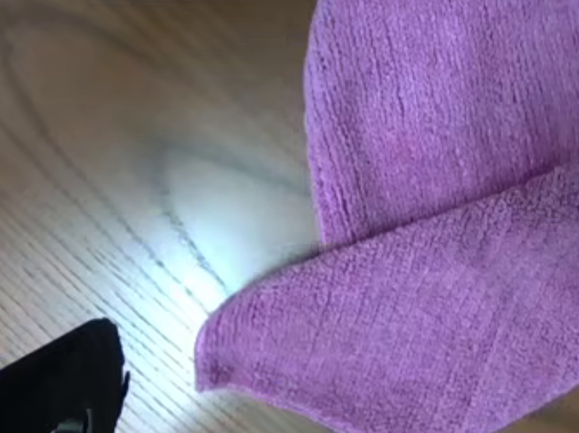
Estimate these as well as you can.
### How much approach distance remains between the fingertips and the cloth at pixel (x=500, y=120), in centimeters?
Estimated 16.8 cm.

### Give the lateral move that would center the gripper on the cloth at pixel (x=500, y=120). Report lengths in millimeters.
Roughly 63 mm right for the cloth at pixel (x=500, y=120).

